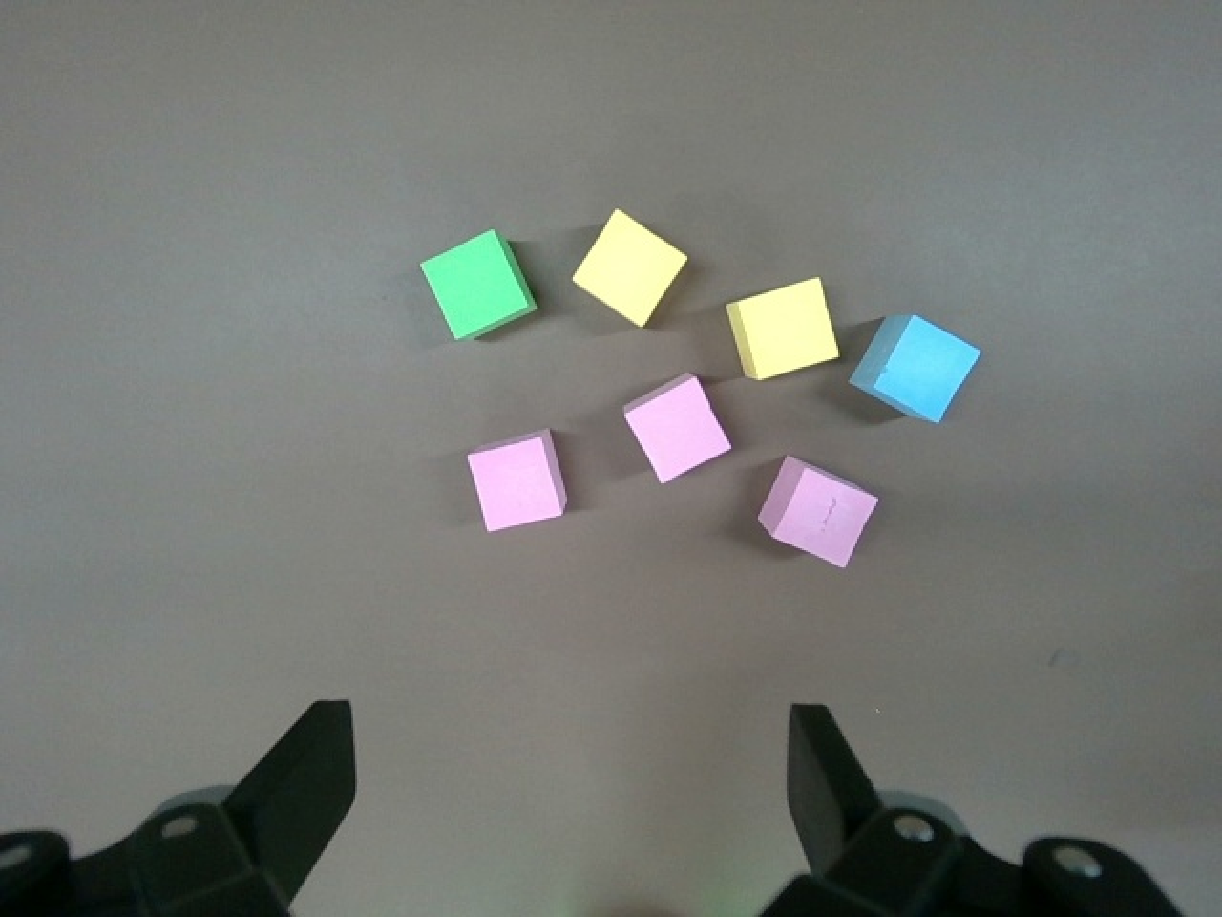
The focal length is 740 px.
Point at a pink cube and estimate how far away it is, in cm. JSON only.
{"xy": [520, 486], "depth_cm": 56.5}
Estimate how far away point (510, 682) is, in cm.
65.6
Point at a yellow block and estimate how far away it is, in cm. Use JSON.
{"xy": [631, 266], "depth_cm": 53.8}
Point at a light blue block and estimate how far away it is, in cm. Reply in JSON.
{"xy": [913, 367], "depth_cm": 54.8}
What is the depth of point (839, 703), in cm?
65.8
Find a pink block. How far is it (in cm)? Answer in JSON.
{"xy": [673, 421], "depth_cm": 55.6}
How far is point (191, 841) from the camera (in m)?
0.10
